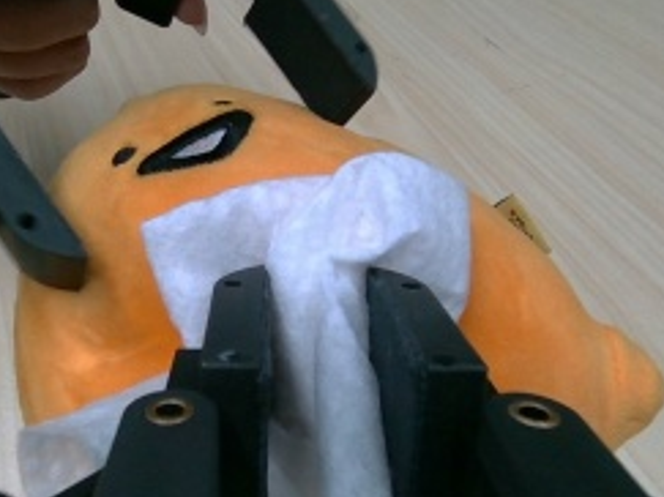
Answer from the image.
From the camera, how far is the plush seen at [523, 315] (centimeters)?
The camera is 10.5 centimeters from the plush seen at [523, 315].
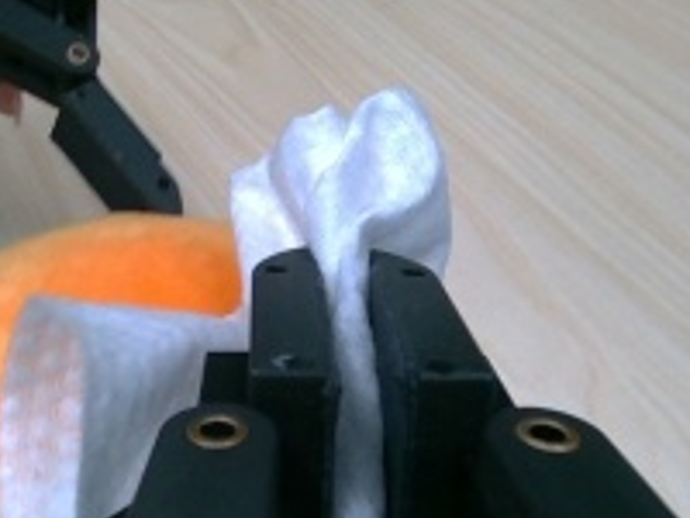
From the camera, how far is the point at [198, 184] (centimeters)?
The camera is 28.1 centimeters from the point at [198, 184].
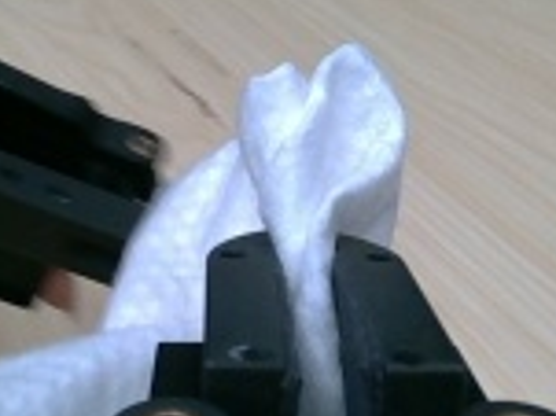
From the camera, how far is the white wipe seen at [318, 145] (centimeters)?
The camera is 13.1 centimeters from the white wipe seen at [318, 145].
